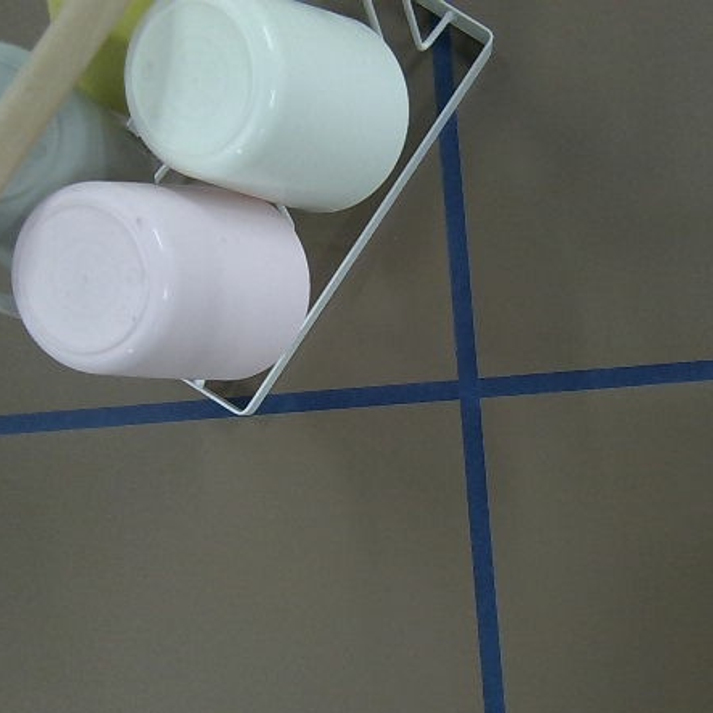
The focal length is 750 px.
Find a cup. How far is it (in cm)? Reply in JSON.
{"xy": [272, 100], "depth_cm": 22.3}
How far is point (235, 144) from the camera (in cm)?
22.7
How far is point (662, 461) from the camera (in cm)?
36.6
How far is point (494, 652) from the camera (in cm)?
36.5
